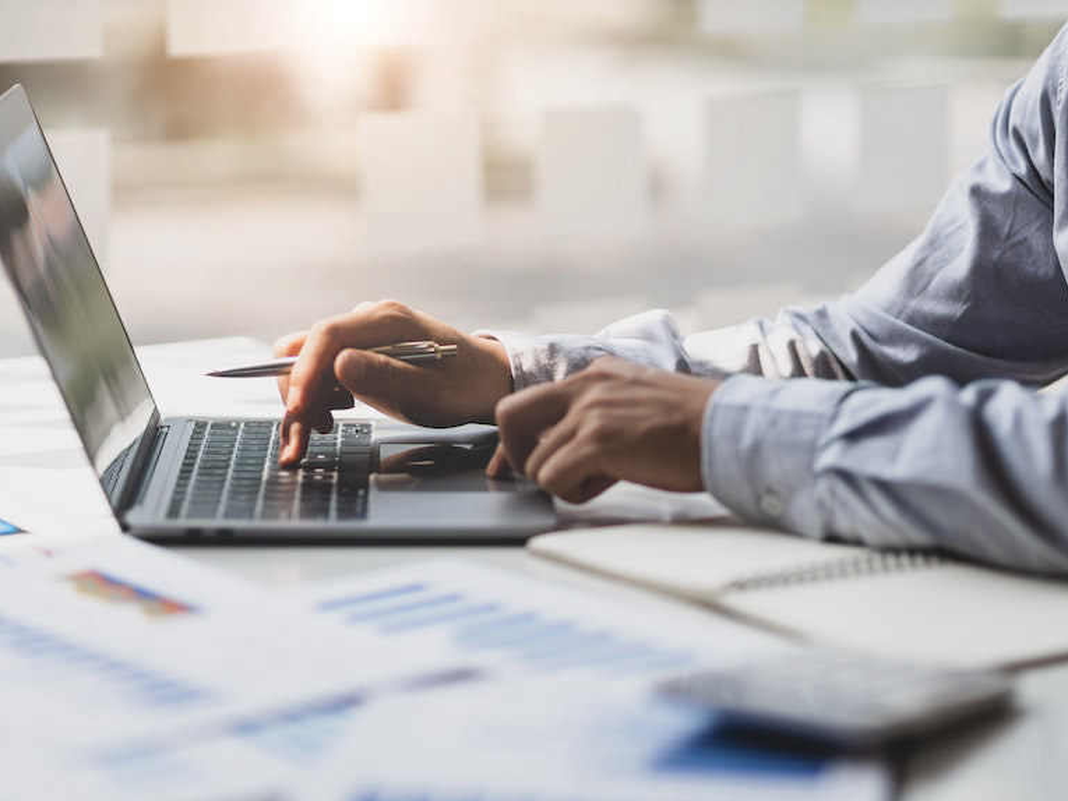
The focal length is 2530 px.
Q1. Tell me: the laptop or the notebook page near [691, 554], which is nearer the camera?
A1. notebook page

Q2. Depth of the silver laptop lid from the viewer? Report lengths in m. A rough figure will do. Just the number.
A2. 1.3

